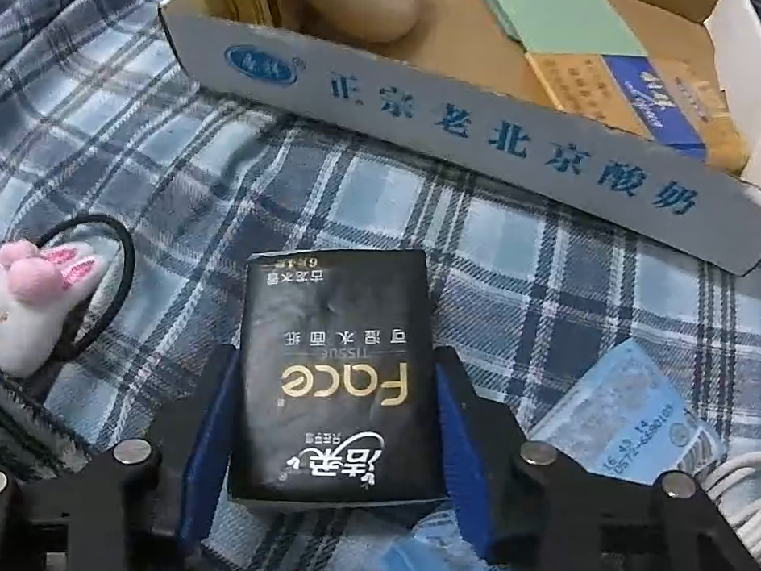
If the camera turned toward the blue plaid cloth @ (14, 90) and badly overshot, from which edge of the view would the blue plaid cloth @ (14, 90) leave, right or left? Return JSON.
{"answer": "right"}
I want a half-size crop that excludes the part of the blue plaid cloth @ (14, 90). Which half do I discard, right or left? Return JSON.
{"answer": "left"}
